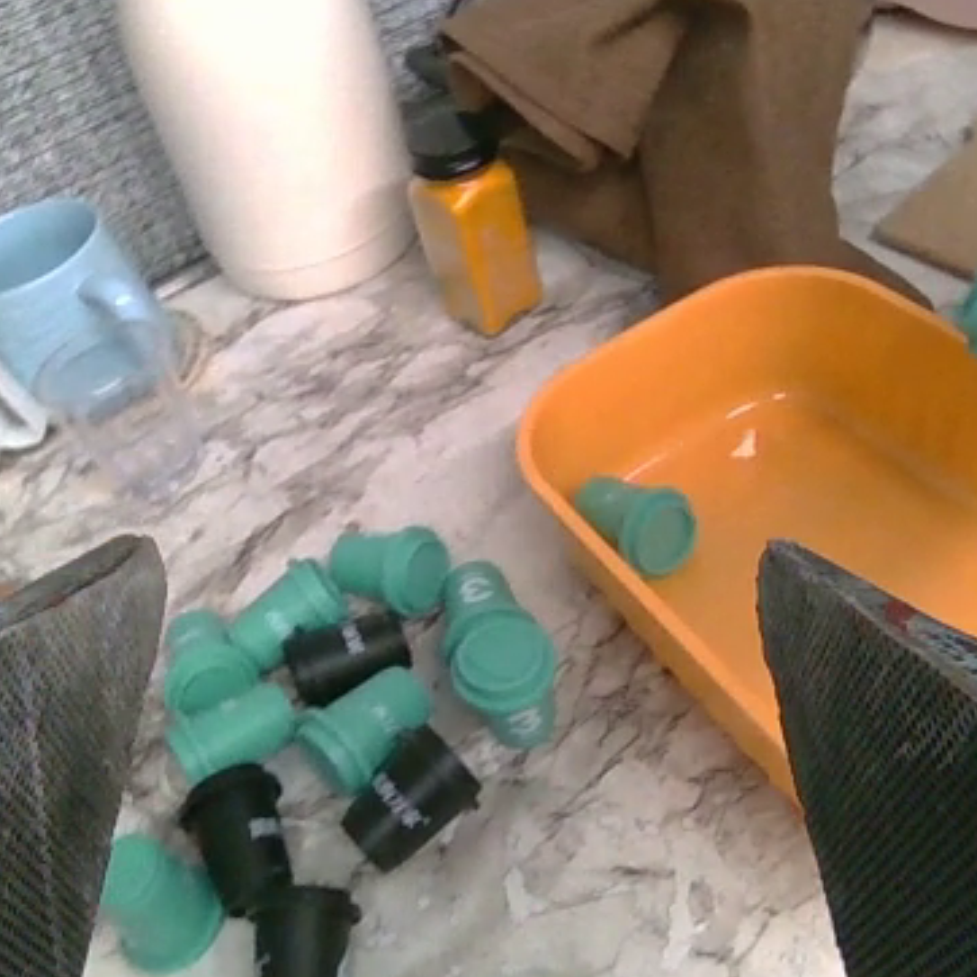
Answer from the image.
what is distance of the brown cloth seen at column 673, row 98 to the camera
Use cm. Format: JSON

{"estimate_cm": 48.0}

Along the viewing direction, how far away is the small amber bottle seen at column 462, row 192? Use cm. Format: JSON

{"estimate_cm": 49.8}

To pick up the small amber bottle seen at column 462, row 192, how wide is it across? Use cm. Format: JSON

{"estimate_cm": 5.4}

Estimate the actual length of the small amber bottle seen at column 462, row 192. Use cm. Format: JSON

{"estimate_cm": 11.2}

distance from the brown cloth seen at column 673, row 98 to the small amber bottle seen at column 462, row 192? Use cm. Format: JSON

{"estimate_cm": 10.5}

